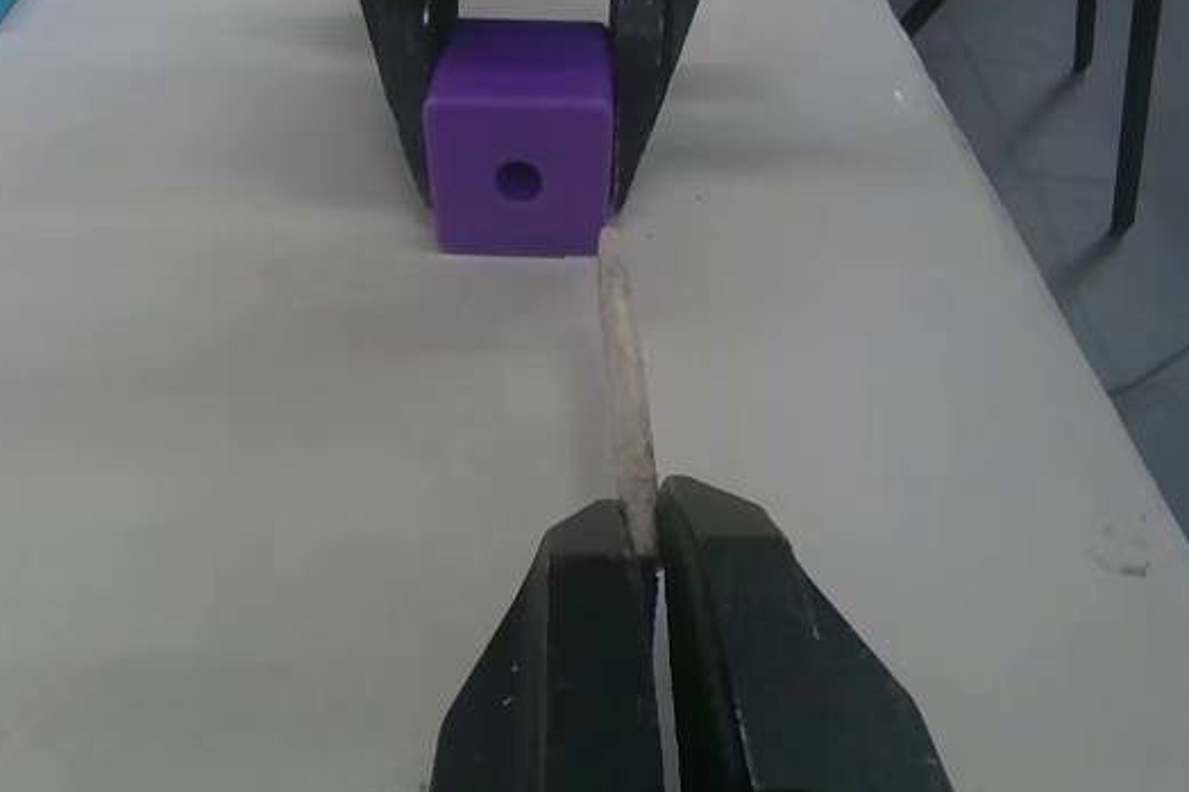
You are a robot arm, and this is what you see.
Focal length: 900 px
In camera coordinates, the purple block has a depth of 0.139 m.
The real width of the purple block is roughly 0.029 m.
